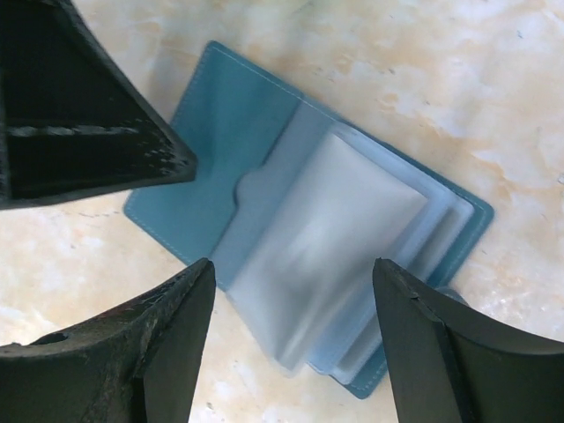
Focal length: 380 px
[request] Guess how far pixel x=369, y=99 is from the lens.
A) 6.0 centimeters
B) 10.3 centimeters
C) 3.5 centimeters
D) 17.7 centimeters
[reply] D) 17.7 centimeters
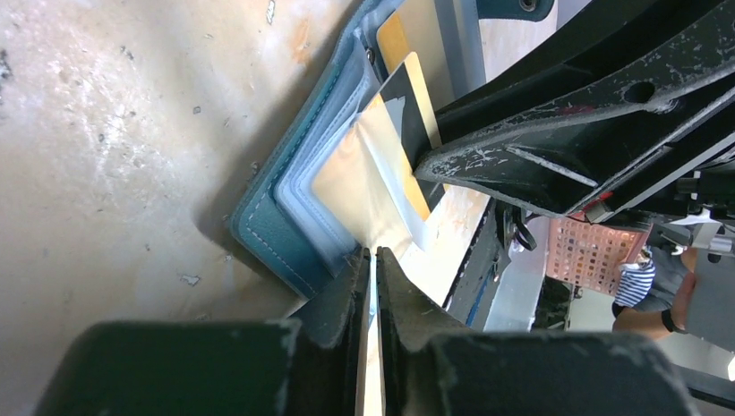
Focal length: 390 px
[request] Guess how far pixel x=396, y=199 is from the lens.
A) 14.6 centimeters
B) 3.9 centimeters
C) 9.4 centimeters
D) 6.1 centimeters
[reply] A) 14.6 centimeters
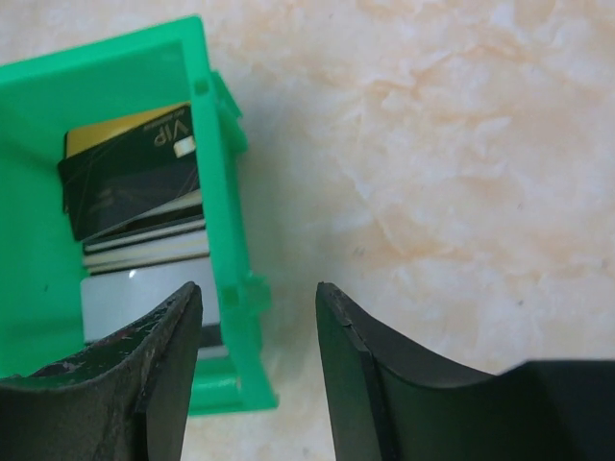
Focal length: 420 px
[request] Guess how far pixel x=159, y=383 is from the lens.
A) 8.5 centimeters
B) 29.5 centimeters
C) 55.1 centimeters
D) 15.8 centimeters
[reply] A) 8.5 centimeters
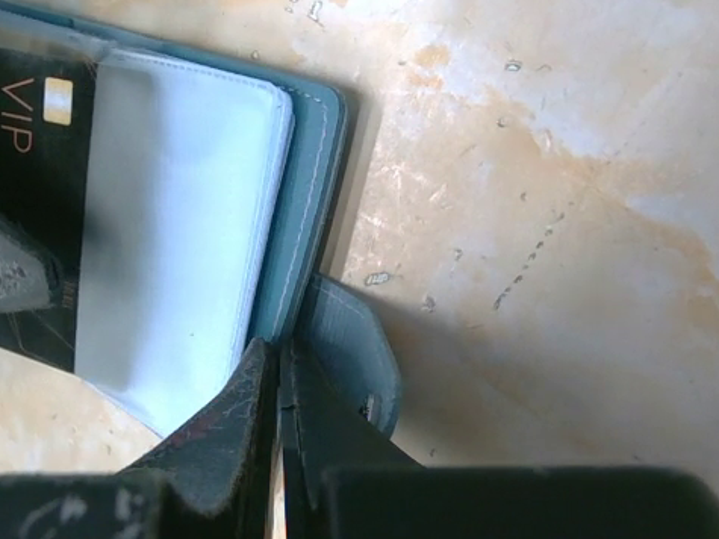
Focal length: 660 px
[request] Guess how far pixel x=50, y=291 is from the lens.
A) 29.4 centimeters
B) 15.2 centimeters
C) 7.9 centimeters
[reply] B) 15.2 centimeters
